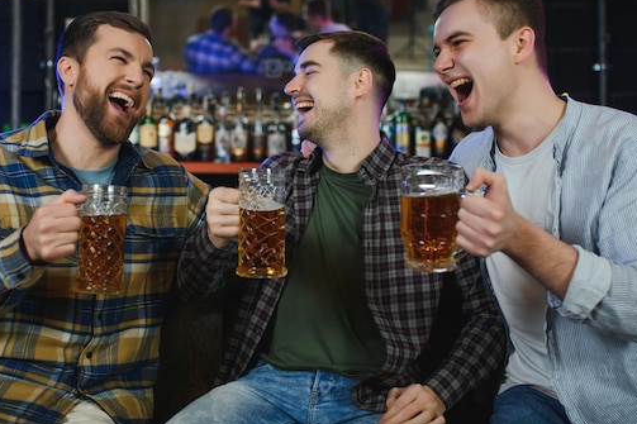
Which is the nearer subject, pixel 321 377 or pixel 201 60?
pixel 321 377

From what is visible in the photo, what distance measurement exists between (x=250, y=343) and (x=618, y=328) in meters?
0.90

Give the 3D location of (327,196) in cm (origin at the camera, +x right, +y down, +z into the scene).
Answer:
(3, -4, 204)

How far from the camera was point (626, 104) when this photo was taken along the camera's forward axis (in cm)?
487

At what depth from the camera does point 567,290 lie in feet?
4.55

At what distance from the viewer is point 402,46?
4665 mm

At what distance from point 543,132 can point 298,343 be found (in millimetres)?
842

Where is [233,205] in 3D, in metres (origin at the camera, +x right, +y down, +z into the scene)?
(-0.20, -0.01, 1.62)

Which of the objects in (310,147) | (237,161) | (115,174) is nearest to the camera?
(115,174)

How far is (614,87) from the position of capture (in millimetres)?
4882

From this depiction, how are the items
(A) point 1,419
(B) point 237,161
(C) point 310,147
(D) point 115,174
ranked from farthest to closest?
(B) point 237,161
(C) point 310,147
(D) point 115,174
(A) point 1,419

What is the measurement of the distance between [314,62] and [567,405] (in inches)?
50.4

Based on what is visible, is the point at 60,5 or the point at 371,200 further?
the point at 60,5

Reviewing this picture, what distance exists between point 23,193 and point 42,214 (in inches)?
14.5

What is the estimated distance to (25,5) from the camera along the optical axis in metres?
4.54

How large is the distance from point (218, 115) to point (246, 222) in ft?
10.2

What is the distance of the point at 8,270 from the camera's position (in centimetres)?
151

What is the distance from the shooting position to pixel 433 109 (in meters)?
4.66

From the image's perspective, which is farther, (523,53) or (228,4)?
(228,4)

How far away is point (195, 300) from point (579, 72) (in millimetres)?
3749

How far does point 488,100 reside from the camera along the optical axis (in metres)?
1.86

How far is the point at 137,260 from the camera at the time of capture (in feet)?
5.99

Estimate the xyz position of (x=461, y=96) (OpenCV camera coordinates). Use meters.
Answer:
(0.40, -0.32, 1.99)
